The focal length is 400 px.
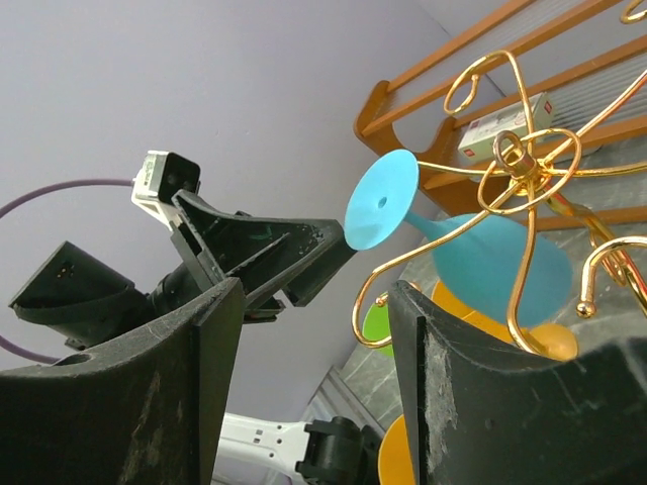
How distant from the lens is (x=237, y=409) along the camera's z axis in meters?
0.769

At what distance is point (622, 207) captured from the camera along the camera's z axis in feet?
1.686

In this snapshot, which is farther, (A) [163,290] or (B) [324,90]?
(B) [324,90]

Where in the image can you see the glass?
(485, 263)

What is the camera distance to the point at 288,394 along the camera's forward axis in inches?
31.59

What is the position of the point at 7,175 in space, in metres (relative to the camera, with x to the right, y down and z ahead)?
(-0.495, -0.098, 0.601)

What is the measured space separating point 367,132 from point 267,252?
36.4 centimetres

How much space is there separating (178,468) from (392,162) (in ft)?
0.739

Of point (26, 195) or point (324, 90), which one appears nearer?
point (26, 195)

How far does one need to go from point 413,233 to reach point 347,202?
16.9 centimetres

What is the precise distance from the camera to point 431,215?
2.843 feet

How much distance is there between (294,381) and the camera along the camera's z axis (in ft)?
2.635

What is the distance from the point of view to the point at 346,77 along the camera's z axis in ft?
2.524

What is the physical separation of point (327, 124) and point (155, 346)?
72.6cm

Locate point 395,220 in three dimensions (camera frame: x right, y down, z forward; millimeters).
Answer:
(39, -12, 243)

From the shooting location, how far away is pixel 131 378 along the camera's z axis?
0.067 metres

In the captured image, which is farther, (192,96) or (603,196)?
(192,96)

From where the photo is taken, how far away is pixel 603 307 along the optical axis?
1.516 feet
